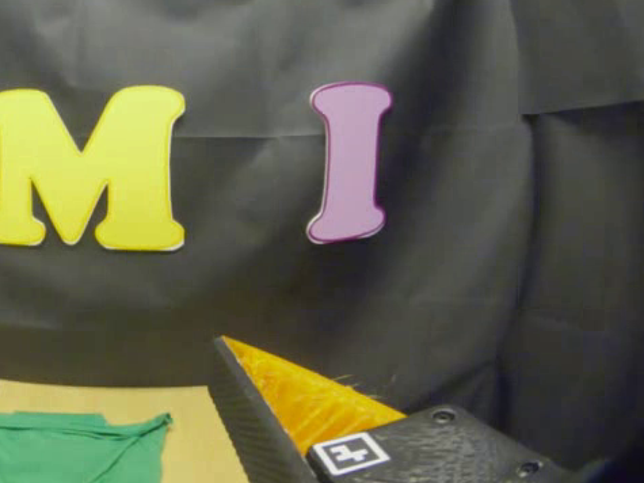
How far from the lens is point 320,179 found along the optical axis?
0.76 meters

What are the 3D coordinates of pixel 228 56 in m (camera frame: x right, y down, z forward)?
(-0.144, -0.362, 0.681)

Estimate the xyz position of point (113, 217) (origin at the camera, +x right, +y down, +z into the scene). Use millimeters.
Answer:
(-335, -39, 640)

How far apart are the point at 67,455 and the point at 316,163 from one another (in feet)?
2.22

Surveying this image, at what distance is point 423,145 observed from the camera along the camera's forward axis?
83.5cm

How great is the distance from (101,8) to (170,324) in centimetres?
66.1

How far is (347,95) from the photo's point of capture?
755mm

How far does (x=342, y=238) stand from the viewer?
0.80 metres

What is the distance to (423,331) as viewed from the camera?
2.999 feet

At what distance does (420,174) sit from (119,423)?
74.6cm

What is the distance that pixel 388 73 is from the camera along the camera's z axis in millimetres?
784

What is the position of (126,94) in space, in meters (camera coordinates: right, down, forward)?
(-0.311, -0.275, 0.618)

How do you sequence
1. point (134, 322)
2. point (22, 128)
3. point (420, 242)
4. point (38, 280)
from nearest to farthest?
point (22, 128) < point (38, 280) < point (134, 322) < point (420, 242)

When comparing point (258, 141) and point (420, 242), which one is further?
point (420, 242)

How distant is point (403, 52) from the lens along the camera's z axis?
2.588ft

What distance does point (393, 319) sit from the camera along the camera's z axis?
2.976 feet

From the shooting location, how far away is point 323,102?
2.426ft

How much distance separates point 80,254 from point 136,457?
40.3cm

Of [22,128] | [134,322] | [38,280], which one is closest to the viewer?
[22,128]

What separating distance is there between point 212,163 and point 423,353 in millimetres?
641

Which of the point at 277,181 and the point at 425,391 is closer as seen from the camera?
the point at 277,181

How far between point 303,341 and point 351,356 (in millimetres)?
129

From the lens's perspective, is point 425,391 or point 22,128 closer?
point 22,128
